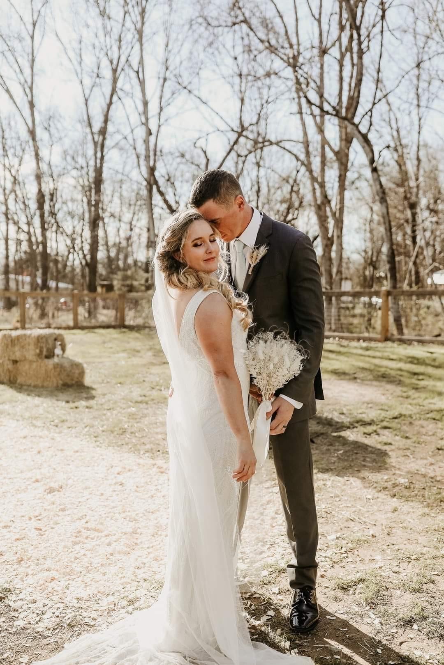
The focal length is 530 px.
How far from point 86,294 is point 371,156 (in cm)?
1074

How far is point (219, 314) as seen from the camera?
6.98ft

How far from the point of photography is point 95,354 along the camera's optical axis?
1276 centimetres

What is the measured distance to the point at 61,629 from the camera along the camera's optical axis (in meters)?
2.61

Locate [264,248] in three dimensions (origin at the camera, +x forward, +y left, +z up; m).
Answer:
(2.51, -0.20, 0.40)

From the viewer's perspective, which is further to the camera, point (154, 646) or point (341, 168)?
point (341, 168)

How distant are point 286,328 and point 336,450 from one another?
3558mm

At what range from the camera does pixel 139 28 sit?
14.4 meters

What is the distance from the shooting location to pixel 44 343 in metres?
9.20

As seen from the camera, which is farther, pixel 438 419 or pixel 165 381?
pixel 165 381

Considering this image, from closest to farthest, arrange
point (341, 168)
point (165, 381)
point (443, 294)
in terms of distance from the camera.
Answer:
point (165, 381)
point (443, 294)
point (341, 168)

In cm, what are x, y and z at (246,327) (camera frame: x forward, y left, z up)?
(233, -11, 2)

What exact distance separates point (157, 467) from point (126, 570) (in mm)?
2064

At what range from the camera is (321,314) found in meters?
2.53

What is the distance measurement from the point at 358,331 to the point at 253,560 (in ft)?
39.1

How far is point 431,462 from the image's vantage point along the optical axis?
5.35 m

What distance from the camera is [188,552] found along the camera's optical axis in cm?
230

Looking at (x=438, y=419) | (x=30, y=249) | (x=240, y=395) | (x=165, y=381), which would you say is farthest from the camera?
(x=30, y=249)

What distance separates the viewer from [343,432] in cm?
637

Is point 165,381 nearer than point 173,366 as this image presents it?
No

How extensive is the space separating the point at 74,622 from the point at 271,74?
12.2m

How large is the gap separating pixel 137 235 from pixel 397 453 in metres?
28.7

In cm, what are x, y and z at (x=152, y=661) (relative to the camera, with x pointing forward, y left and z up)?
(219, 29, -136)
